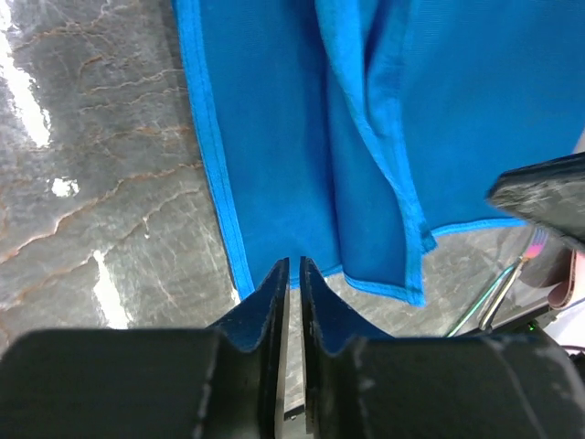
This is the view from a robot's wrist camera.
Prompt: In the actual world, the point at column 419, row 332 is how far from the point at column 124, row 71? Tell me briefly.
Response: The distance is about 36.7 cm.

Prompt: Tell me which of the point at column 419, row 332 and the point at column 51, row 271 is more distant from the lens. Tell me briefly.
Response: Looks like the point at column 419, row 332.

Prompt: From the camera, how far is the point at column 388, row 251? Tell me briefly.
Response: I'd say 18.2 cm.

Prompt: What's the distance to the point at column 419, row 101 from the camera position? Tell me briefly.
Response: Somewhere near 17.7 cm.

Prompt: which is nearer, the point at column 124, row 71 or the point at column 84, row 294
Tell me briefly.
Response: the point at column 124, row 71

Prompt: Using depth, how far is the point at column 419, row 101 from the point at column 163, row 198? Tell me briefly.
Response: Estimated: 13.0 cm.

Prompt: What's the depth of the point at column 163, row 198 in this frame? Tell me briefly.
Response: Around 15.1 cm.

Prompt: Roughly how far is the point at column 388, row 251 from the point at column 51, row 271 in the actual scene? Tell me briefly.
Response: About 15.3 cm apart.

